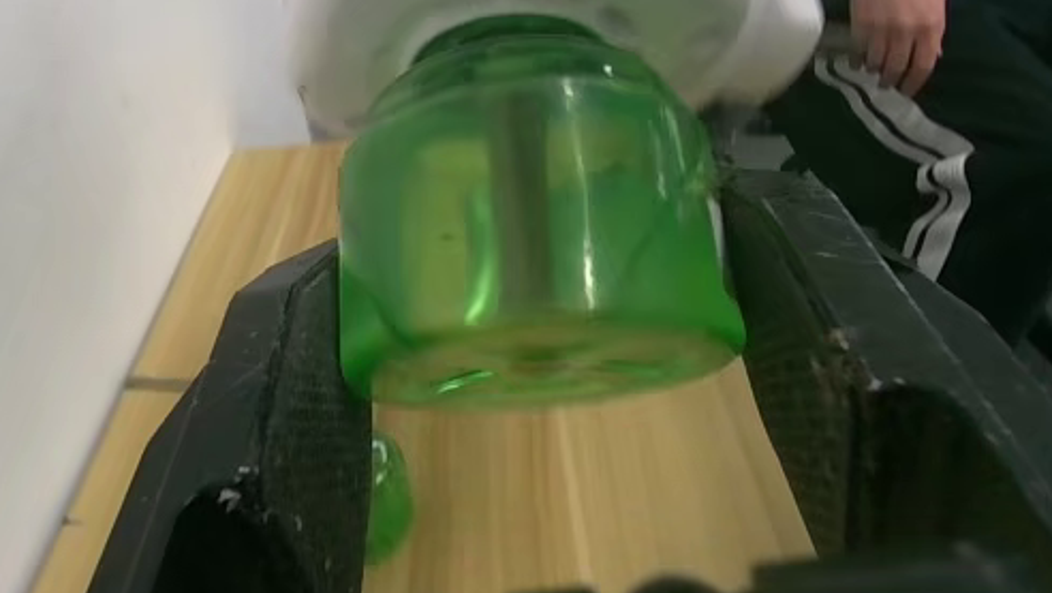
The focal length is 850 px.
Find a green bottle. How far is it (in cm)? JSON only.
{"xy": [533, 253], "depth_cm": 7.5}
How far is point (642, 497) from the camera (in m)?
0.295
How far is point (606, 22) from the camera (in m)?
0.093
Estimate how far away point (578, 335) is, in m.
0.075
